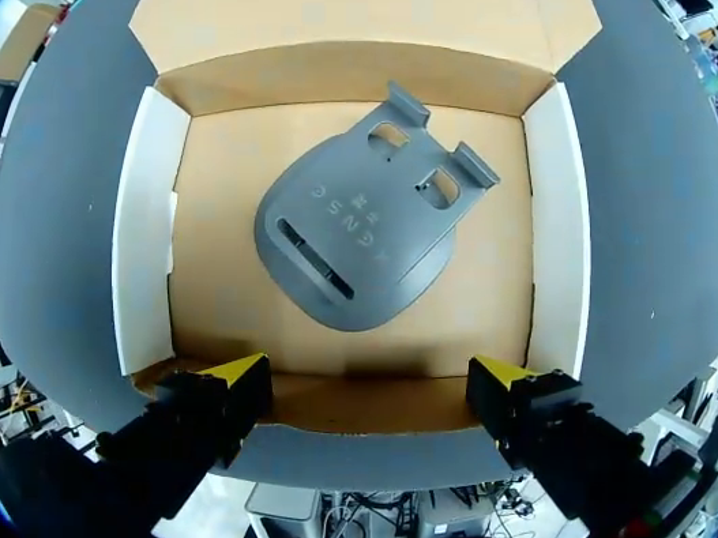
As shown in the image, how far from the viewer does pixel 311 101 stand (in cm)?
12.7

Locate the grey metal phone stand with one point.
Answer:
[361,224]

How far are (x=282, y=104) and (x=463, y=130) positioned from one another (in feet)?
0.308

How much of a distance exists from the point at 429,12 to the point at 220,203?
0.130 metres

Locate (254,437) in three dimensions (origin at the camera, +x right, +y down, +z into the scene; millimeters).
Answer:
(-59, 94, 132)

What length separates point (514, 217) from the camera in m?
0.123

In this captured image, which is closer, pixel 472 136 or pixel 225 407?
pixel 225 407

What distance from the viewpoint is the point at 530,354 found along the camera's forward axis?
121 millimetres

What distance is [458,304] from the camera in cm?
12.5

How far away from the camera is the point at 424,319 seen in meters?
0.126

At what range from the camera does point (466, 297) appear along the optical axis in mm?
125

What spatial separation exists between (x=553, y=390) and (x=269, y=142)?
0.152m

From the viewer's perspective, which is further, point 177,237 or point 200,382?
point 177,237

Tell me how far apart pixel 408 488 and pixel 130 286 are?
0.601ft

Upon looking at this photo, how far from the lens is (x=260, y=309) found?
0.426 feet

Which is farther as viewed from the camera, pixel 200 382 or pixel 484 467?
pixel 484 467

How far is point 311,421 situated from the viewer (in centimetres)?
9.6

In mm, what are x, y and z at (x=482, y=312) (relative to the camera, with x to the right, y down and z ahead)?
(57, 21, 124)
